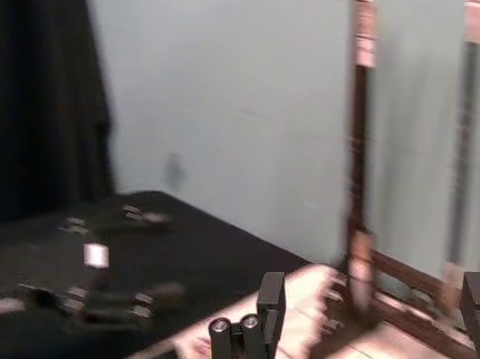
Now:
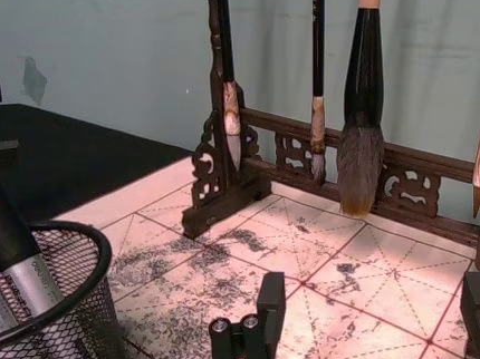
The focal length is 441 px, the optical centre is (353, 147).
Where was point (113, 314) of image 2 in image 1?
out of view
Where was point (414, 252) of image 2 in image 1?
out of view
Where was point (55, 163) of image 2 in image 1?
[189, 263]
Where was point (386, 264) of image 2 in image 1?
out of view
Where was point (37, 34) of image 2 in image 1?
[184, 135]
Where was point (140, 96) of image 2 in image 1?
[265, 201]
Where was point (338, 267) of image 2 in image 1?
out of view
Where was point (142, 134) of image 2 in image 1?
[262, 235]
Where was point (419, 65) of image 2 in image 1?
out of view
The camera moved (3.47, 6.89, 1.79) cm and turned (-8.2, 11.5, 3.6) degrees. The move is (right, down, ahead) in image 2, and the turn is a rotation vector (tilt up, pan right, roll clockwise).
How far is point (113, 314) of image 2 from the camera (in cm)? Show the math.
In image 1: out of view, so can't triangulate
Estimated depth ≈ 21.4 cm
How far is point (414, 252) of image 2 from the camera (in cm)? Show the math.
In image 1: out of view, so can't triangulate
Estimated depth ≈ 36.2 cm
